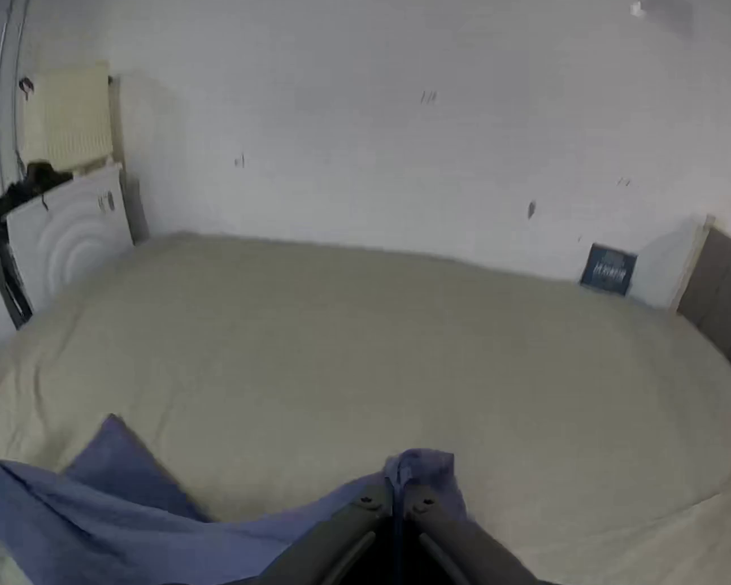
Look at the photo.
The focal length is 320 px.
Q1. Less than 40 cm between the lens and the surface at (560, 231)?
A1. No

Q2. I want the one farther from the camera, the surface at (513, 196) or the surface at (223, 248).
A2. surface at (223, 248)

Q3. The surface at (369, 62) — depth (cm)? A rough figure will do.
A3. 80

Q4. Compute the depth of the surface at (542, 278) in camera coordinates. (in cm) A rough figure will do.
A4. 89

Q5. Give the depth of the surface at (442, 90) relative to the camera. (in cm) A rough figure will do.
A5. 79

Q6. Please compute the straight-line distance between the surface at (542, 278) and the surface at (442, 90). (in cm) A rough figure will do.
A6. 64

